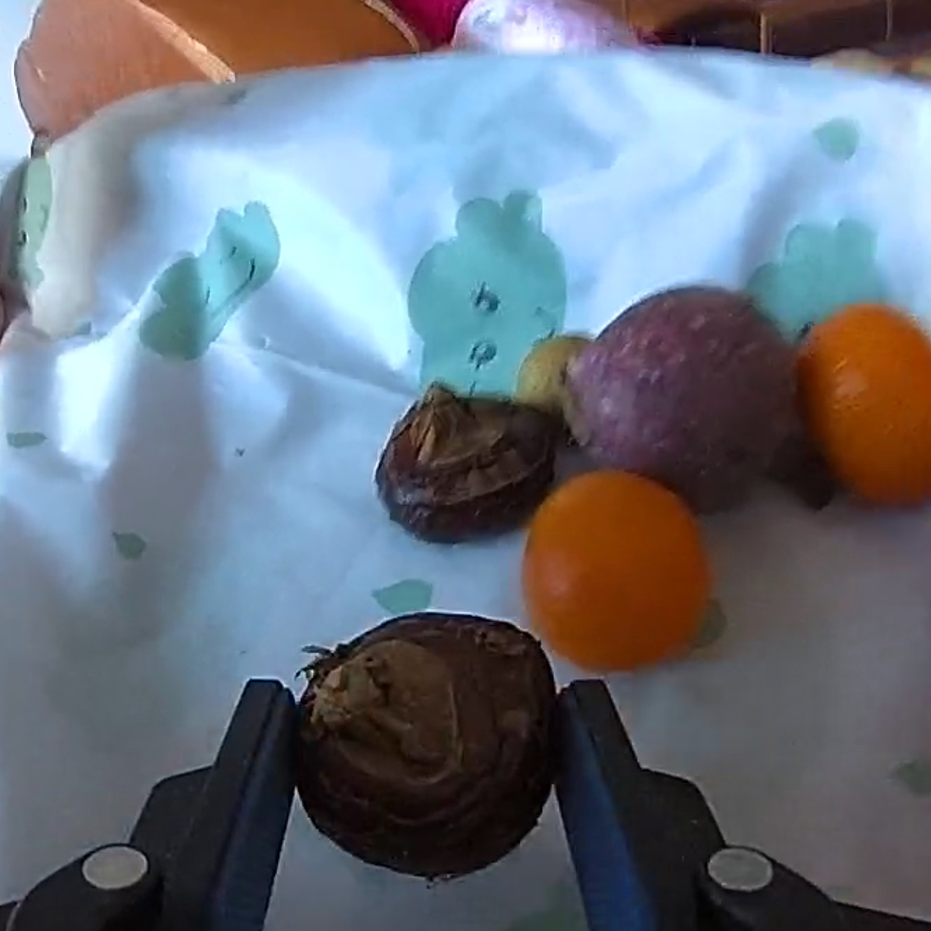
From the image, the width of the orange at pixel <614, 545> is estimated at 35 millimeters.
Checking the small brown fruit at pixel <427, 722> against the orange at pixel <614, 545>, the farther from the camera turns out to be the orange.
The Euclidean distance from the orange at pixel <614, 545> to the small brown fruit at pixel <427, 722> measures 58 millimeters.
